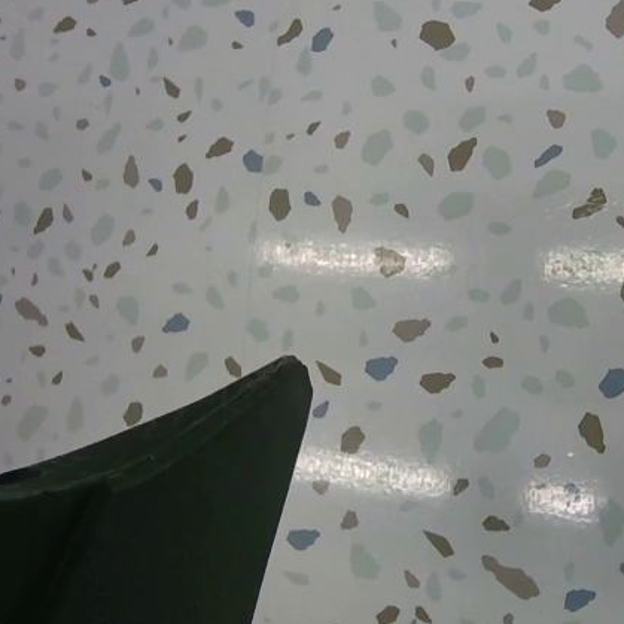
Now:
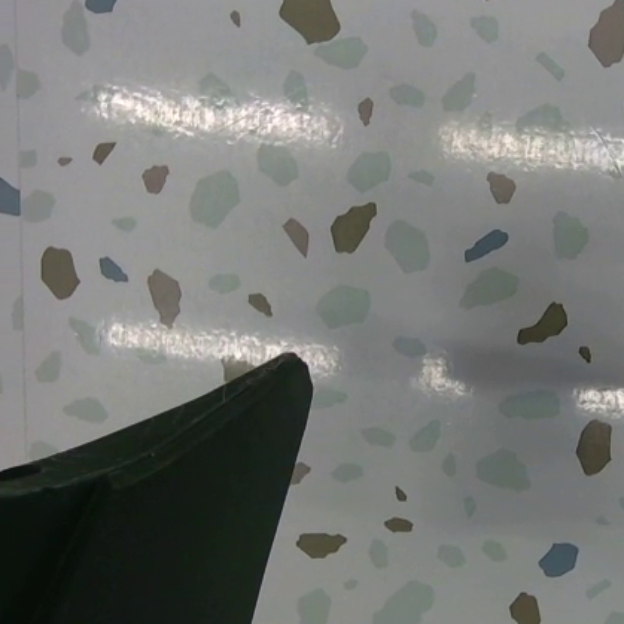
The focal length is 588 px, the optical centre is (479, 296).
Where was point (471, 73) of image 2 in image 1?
[534, 53]
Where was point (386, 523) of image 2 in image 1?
[484, 361]
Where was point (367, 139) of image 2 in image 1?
[470, 99]
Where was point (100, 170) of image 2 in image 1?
[310, 138]
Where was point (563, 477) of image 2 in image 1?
[612, 314]
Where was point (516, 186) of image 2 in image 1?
[565, 116]
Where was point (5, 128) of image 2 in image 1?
[259, 122]
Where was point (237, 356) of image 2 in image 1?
[385, 246]
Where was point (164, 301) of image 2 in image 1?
[341, 215]
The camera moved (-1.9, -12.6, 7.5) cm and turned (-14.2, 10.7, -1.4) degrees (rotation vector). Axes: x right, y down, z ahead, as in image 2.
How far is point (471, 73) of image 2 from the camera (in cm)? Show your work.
Same point in image 1: (534, 53)
Lens distortion: small
With the camera's turn undone = (534, 53) rotated by (14.2, -10.7, 1.4) degrees = (432, -141)
Parallax in y = -141 − 73 = -214 px
Pixels from centre = -141 − 296 = -437 px
Depth = (focal length × move down − pixels from centre × move ahead) / parallax = (588 × (-12.6) − (-437) × 7.5) / (-214) = (-7408.8 − (-3277.5)) / (-214) = -4131.3 / (-214) = 19.3 cm
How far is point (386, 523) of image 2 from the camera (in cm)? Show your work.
Same point in image 1: (484, 361)
Lens distortion: small
With the camera's turn undone = (484, 361) rotated by (14.2, -10.7, 1.4) degrees = (373, 213)
Parallax in y = 213 − 523 = -310 px
Pixels from centre = 213 − 296 = -83 px
Depth = (focal length × move down − pixels from centre × move ahead) / parallax = (588 × (-12.6) − (-83) × 7.5) / (-310) = (-7408.8 − (-622.5)) / (-310) = -6786.3 / (-310) = 21.9 cm
